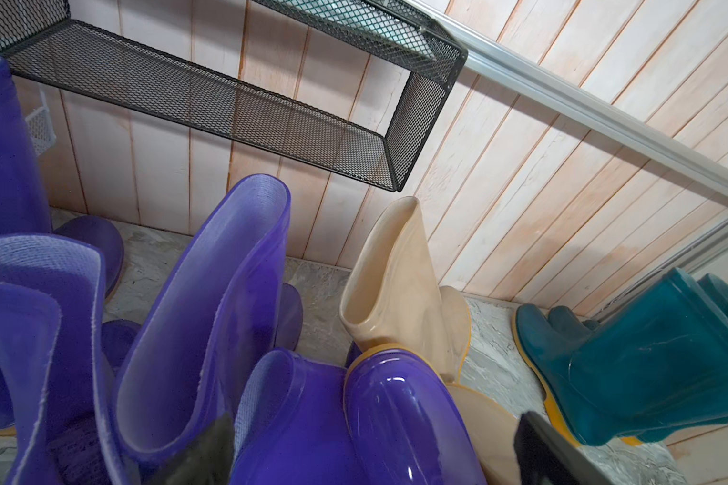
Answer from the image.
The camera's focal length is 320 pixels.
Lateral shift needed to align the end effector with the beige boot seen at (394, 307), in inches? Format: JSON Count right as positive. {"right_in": 0.6}
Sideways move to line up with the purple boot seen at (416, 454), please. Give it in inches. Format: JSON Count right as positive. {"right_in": 1.1}
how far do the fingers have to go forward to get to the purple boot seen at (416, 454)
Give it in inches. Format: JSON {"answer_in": 2.9}
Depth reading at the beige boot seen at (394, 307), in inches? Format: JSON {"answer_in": 10.1}
